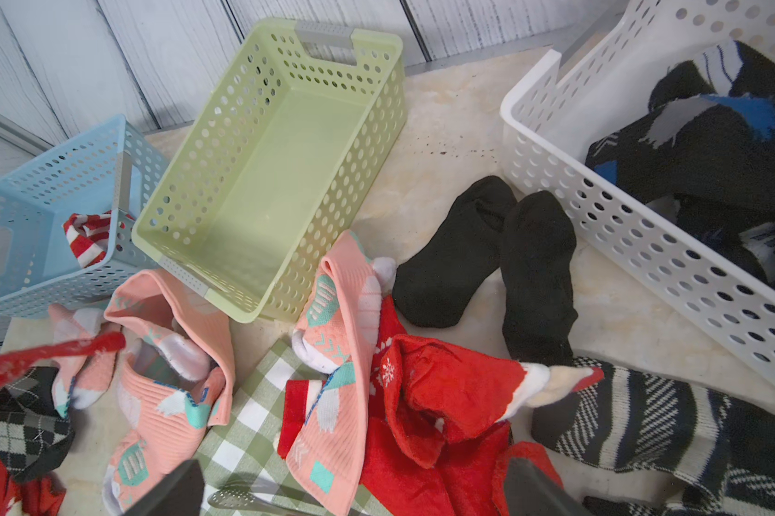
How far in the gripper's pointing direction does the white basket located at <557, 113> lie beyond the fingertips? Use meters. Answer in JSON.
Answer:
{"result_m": 0.271}
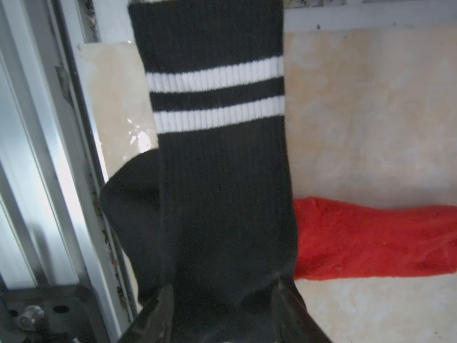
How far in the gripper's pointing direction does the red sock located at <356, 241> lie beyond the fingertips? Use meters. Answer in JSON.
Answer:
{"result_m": 0.024}
